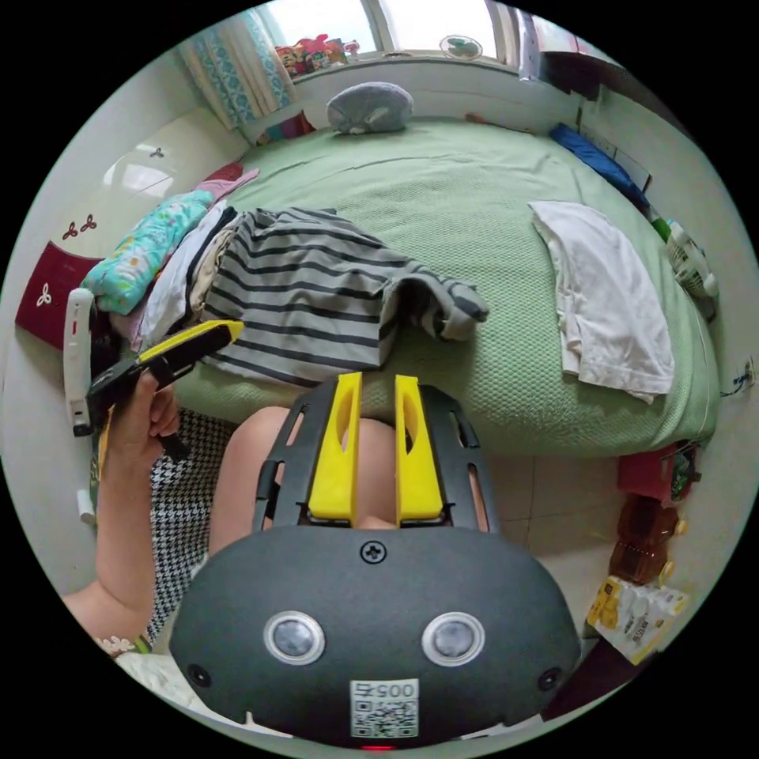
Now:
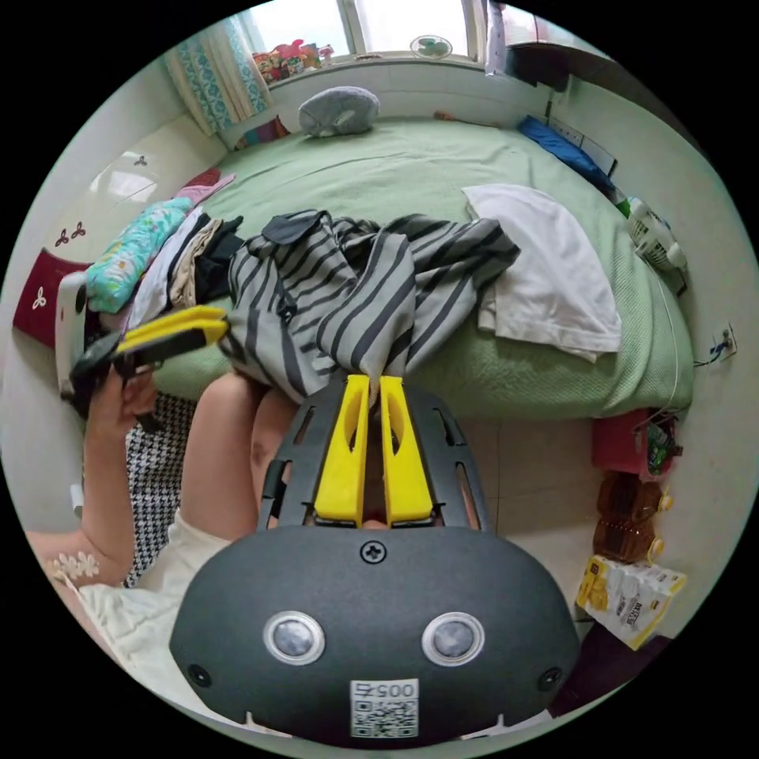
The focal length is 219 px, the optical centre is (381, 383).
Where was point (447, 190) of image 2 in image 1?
[508, 202]
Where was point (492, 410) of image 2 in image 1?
[560, 454]
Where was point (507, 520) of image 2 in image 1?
[535, 543]
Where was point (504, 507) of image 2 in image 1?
[533, 531]
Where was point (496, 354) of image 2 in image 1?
[575, 399]
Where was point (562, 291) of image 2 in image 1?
[634, 332]
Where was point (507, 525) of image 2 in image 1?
[534, 548]
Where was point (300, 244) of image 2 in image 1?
moved
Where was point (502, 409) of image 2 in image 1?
[569, 452]
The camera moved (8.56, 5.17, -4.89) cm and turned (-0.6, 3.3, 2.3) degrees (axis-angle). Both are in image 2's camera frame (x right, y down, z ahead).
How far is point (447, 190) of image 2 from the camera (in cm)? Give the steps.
In image 1: (508, 202)
Lens distortion: too large to triangulate
Depth by eye: about 39.7 cm
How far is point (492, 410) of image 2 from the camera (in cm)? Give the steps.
In image 1: (560, 454)
Lens distortion: too large to triangulate
Depth by eye: about 32.8 cm
